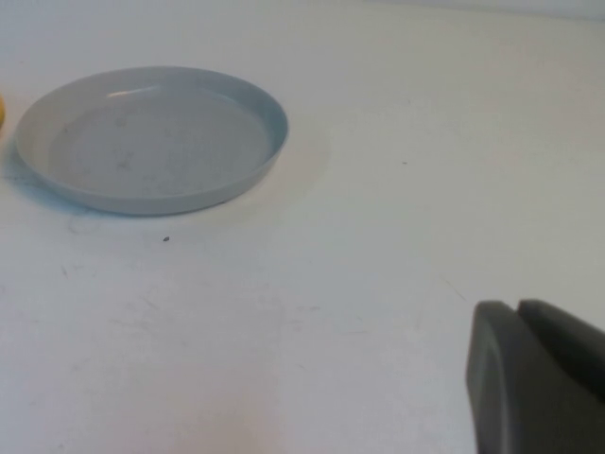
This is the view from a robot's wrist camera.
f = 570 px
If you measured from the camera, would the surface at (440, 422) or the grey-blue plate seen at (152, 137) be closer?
the surface at (440, 422)

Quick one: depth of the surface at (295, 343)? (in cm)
30.1 cm

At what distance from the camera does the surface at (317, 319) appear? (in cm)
31.6 cm

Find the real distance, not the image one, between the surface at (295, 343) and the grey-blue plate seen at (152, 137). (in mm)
222 mm

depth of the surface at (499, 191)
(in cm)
43.2 cm

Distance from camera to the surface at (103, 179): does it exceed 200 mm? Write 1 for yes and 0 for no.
1

